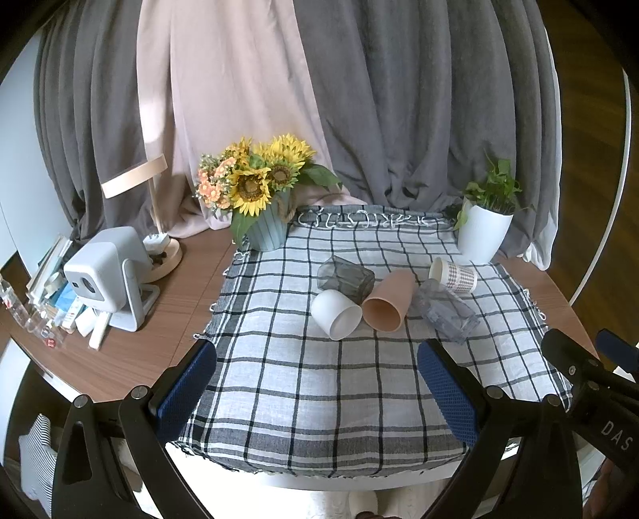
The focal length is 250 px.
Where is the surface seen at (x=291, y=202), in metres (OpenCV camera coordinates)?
(-0.060, -0.162, 0.563)

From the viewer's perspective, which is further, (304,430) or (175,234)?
(175,234)

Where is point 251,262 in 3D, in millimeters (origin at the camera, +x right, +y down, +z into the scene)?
(-154, -21, 568)

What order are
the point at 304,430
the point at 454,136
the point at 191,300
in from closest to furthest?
the point at 304,430
the point at 191,300
the point at 454,136

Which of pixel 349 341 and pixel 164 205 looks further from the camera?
pixel 164 205

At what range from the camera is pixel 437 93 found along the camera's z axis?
0.401 meters

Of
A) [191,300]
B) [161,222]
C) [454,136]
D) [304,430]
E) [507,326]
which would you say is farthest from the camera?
[161,222]

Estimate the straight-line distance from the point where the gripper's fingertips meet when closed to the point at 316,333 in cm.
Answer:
28.4

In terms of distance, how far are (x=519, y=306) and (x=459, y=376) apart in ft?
1.724

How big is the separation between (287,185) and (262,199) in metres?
0.051

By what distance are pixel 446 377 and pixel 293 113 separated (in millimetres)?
608

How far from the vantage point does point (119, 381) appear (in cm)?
30.9

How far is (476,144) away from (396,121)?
8.87 inches

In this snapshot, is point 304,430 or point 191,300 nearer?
point 304,430

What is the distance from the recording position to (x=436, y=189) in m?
0.586

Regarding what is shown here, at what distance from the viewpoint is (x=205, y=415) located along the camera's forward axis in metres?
0.285

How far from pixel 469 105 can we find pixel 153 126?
844 millimetres

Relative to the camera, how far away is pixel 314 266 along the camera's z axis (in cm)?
54.8

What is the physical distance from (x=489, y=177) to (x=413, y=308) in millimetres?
332

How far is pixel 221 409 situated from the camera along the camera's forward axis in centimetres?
29.5

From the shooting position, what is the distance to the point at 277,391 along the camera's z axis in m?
0.323

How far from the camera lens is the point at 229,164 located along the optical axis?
16.33 inches

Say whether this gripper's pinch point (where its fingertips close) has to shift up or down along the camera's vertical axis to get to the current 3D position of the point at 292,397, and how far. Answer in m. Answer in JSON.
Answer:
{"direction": "down", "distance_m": 0.144}

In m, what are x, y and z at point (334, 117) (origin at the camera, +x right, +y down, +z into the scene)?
(0.047, -0.393, 0.537)

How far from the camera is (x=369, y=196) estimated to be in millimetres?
679

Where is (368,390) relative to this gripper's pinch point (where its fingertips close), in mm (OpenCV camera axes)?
(74, 137, 188)

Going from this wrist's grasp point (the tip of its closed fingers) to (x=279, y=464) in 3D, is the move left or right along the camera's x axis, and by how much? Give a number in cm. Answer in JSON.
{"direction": "left", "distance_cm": 4.7}
